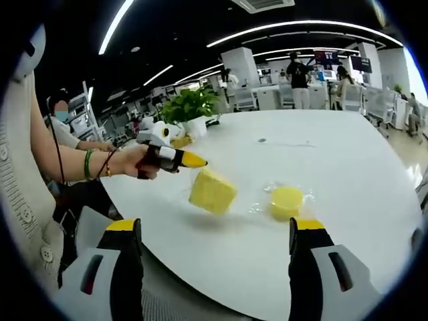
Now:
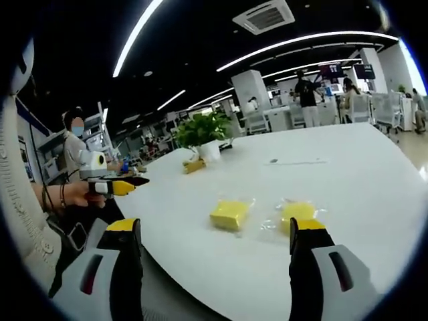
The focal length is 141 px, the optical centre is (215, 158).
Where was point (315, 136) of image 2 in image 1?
[305, 118]
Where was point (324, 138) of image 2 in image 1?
[314, 122]
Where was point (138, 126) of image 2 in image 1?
[123, 102]
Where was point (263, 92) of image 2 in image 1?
[253, 70]
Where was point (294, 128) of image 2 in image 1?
[283, 107]
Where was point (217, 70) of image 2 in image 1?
[206, 46]
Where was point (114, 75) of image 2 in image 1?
[99, 53]
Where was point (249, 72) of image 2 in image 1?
[240, 49]
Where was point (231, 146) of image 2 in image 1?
[218, 122]
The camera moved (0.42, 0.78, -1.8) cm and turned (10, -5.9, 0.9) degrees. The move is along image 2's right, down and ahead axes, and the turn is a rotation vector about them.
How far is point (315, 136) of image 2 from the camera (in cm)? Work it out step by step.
Same point in image 1: (305, 118)
Lens distortion: too large to triangulate
Depth ≈ 70.4 cm
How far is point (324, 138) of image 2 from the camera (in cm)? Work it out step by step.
Same point in image 1: (314, 122)
Lens distortion: too large to triangulate
Depth ≈ 62.3 cm
